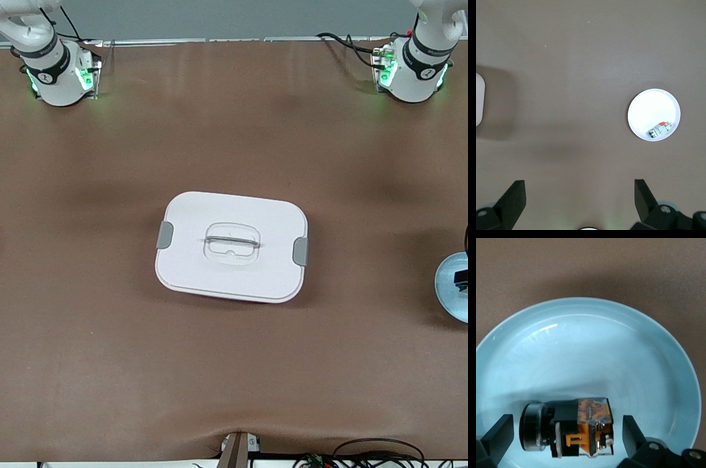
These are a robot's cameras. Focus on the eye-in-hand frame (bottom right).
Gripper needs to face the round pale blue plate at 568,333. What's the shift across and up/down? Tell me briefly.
That's 0.2 cm to the right and 8.0 cm up.
